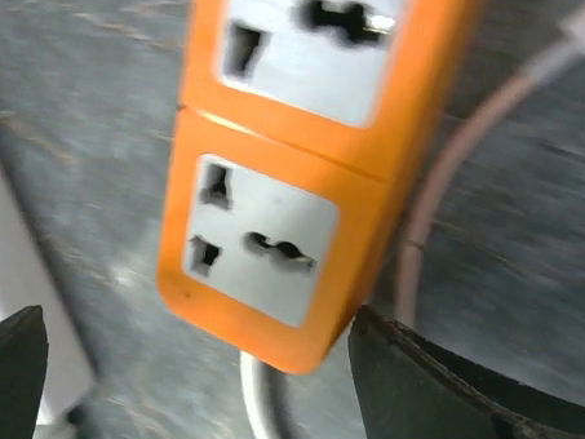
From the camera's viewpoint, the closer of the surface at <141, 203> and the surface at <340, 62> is the surface at <340, 62>.
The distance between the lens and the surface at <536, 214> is 0.134 m.
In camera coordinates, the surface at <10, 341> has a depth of 0.110 m.
